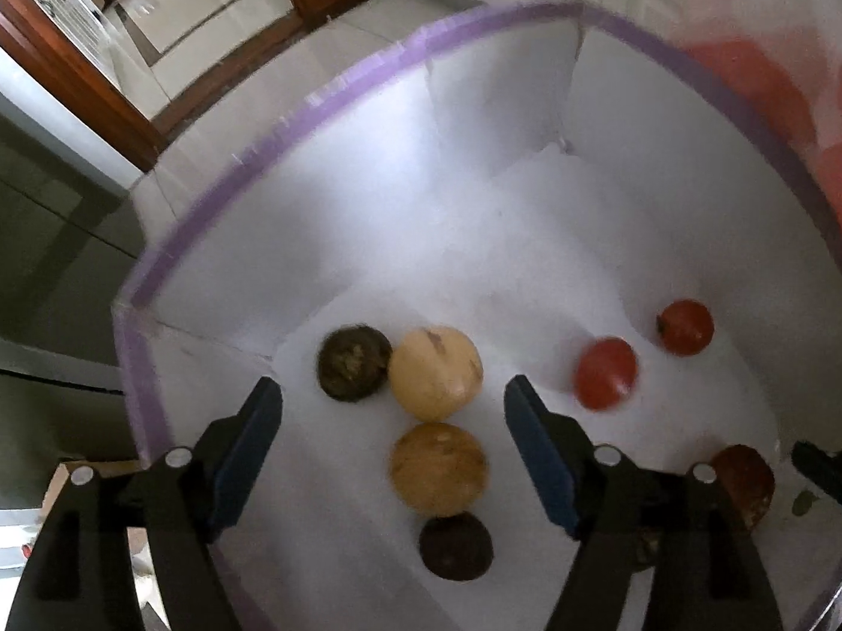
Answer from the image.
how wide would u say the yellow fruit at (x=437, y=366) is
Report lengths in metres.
0.041

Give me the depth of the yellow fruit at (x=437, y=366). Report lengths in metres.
0.152

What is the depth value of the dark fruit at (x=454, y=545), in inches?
5.3

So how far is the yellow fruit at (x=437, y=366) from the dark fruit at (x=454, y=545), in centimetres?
8.4

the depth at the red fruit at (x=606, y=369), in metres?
0.150

